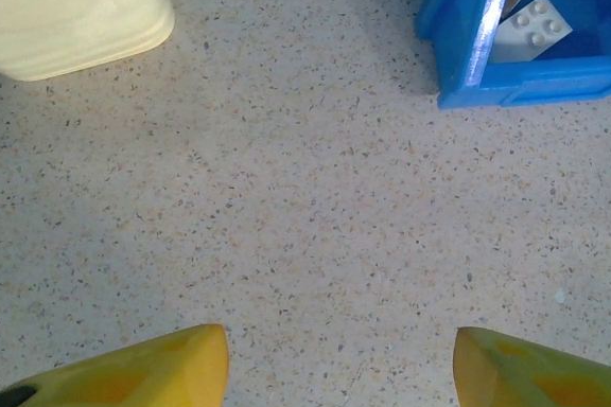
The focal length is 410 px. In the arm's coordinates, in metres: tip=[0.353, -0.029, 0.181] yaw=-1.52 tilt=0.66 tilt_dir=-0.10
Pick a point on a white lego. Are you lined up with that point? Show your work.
White lego: pixel (530, 31)
Going straight down, the gripper lands at: (309, 298)
Gap right in the image ≈ 0.143 m
Gap up in the image ≈ 0.175 m
Image right, in the arm's axes = (cos(yaw), sin(yaw)) = (cos(-1.52), sin(-1.52)) = (0.051, -0.999)
Image up, in the arm's axes = (-sin(yaw), cos(yaw)) = (0.999, 0.051)
Move = gap right × image right + gap up × image up = 0.143 × (0.051, -0.999) + 0.175 × (0.999, 0.051) = (0.182, -0.134) m
New position = tip + move = (0.353, -0.029) + (0.182, -0.134) = (0.535, -0.163) m
Length of the move = √(0.182² + (-0.134)²) = 0.226 m
Lined up (within 0.02 m)? 0.226 ≥ 0.02, so no
